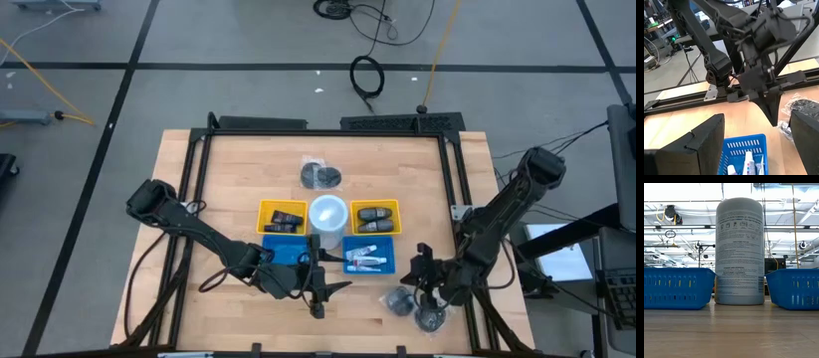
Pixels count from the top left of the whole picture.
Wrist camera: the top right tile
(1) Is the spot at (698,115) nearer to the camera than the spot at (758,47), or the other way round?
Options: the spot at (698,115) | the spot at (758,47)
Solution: the spot at (758,47)
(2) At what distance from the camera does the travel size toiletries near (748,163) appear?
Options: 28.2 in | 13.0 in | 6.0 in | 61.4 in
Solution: 13.0 in
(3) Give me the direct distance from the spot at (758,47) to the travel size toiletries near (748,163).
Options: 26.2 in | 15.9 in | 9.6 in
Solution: 9.6 in
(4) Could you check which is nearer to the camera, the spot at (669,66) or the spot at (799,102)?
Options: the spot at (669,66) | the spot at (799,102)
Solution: the spot at (799,102)
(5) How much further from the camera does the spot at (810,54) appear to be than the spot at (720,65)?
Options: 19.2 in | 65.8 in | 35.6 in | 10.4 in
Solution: 65.8 in
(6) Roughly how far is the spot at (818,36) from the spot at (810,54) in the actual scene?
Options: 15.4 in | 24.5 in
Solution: 24.5 in
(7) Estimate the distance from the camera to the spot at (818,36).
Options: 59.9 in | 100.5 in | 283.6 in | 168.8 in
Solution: 100.5 in
